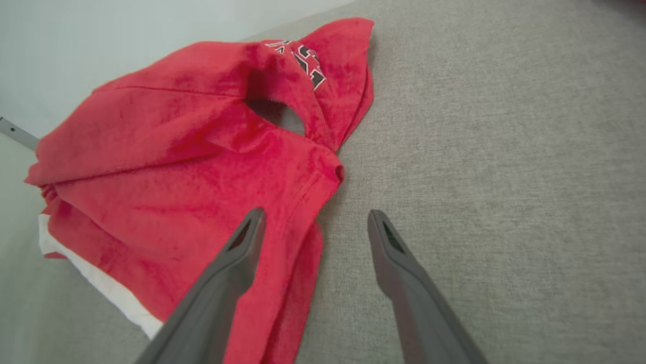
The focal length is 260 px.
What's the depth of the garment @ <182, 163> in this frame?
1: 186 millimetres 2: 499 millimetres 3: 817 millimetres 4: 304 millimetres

1

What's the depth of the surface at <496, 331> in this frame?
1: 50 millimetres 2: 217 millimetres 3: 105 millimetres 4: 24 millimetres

3

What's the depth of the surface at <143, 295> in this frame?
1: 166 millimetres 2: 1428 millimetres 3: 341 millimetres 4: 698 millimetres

1

